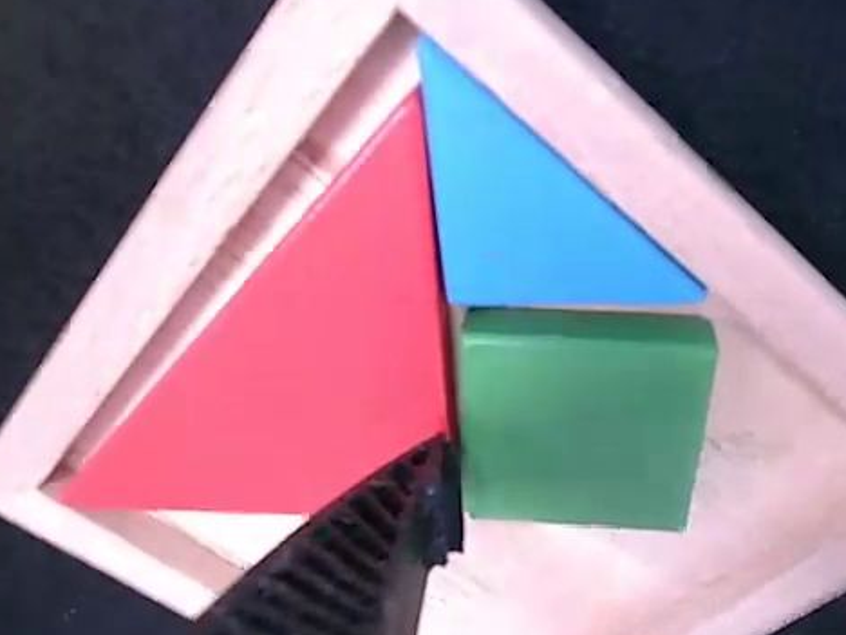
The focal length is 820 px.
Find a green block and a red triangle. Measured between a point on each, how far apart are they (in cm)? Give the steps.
Green block: at (582, 404), depth ≈ 12.2 cm
Red triangle: at (319, 375), depth ≈ 12.7 cm
Gap in the image plane ≈ 4.1 cm
Depth gap = 12.7 - 12.2 = 0.5 cm
Distance = sqrt(gap in the image plane^2 + depth gap^2) = sqrt(4.1^2 + 0.5^2) = 4.1 cm
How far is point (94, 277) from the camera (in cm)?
12.6
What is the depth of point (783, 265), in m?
0.109
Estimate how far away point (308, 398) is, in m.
0.130
